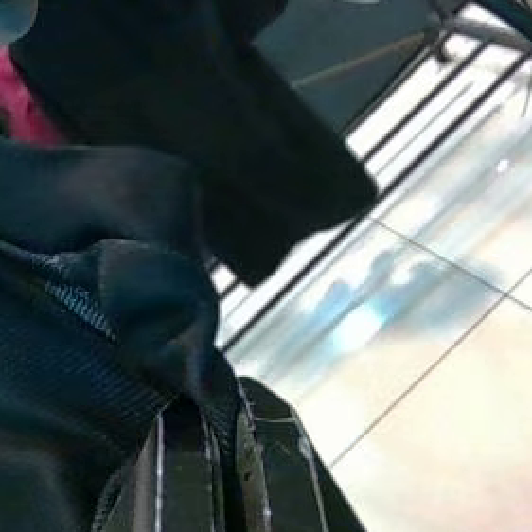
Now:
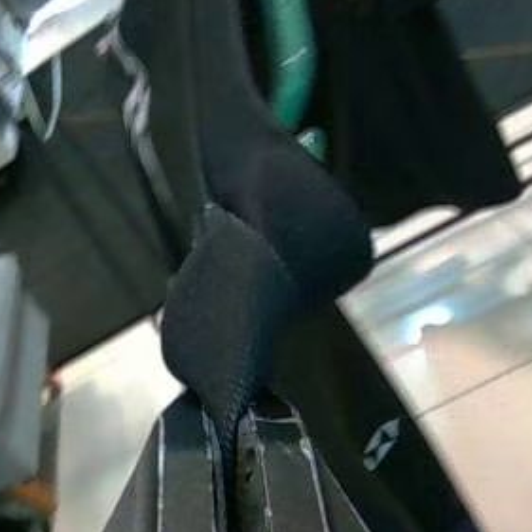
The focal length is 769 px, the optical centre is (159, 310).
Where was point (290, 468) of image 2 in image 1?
on the gripper
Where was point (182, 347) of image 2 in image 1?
on the gripper
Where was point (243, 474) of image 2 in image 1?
on the gripper
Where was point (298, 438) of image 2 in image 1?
on the gripper
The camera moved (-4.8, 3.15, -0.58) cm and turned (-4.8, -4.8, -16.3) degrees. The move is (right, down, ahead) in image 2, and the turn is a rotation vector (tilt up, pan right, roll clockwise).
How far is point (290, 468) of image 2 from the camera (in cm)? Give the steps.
Match in image 1: it moves with the camera, so can't triangulate
Depth by eye ~ 8.0 cm
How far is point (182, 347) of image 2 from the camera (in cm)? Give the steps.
Match in image 1: it moves with the camera, so can't triangulate
Depth by eye ~ 10.2 cm
